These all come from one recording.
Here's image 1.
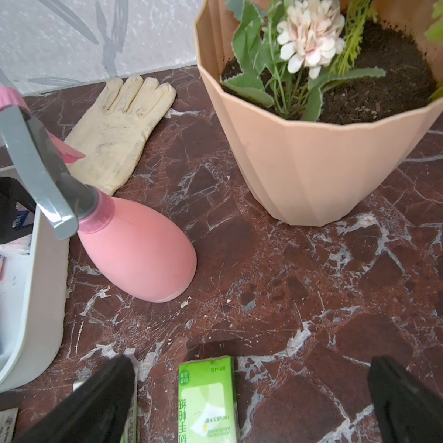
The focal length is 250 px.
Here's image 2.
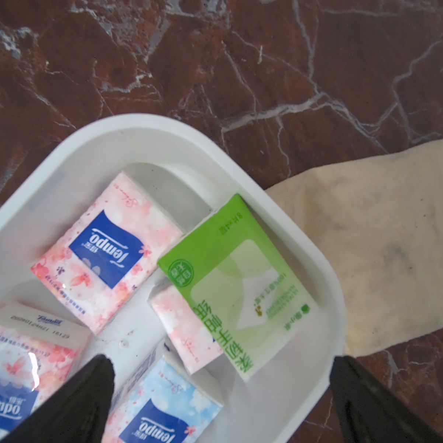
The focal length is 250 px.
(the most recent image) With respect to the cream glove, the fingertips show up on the left side of the frame.
